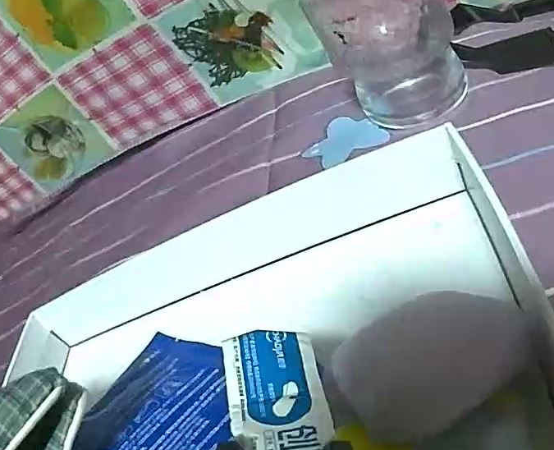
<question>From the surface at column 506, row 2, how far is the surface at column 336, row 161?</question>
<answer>23.4 cm</answer>
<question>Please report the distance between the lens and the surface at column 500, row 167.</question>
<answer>23.6 cm</answer>
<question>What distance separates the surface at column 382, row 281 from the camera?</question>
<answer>21.7 cm</answer>
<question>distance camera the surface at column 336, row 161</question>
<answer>31.4 cm</answer>
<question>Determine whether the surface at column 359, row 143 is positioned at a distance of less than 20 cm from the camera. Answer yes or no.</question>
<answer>no</answer>
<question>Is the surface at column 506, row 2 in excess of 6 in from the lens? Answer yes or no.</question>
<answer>yes</answer>
